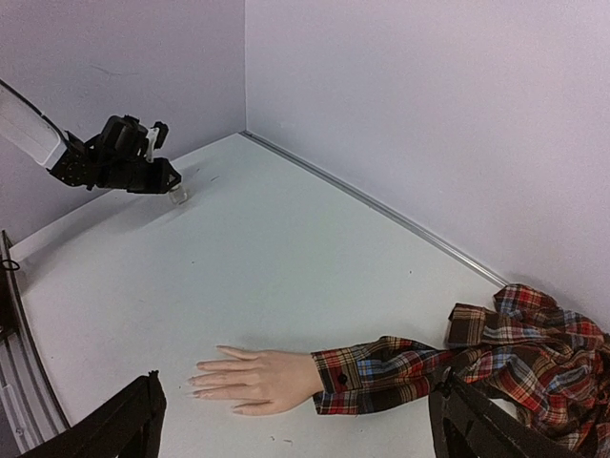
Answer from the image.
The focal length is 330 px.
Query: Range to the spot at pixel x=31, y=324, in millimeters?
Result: 433 millimeters
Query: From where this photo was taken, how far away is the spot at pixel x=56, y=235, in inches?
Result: 23.3 inches
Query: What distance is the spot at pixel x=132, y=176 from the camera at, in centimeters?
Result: 50.7 centimeters
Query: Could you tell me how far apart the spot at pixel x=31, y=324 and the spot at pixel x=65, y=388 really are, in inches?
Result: 6.1 inches
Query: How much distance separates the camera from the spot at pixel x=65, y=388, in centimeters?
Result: 36.8 centimeters
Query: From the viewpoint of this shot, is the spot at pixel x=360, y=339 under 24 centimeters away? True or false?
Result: false
